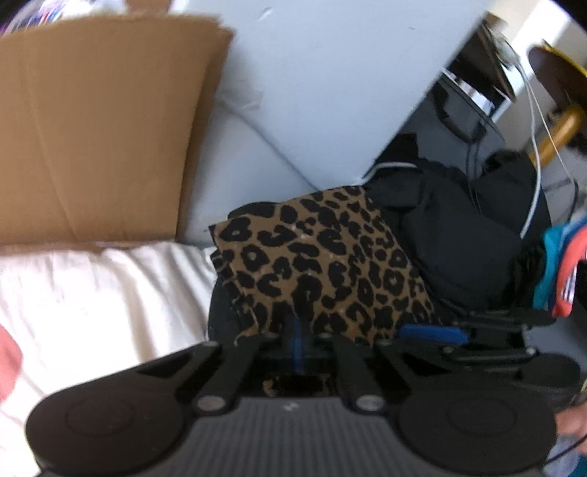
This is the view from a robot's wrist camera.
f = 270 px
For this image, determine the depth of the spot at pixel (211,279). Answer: about 261 mm
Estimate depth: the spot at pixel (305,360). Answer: about 94 mm
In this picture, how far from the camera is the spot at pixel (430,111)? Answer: about 400 mm
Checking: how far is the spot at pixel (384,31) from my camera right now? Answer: about 145 mm
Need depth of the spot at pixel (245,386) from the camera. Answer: about 70 mm
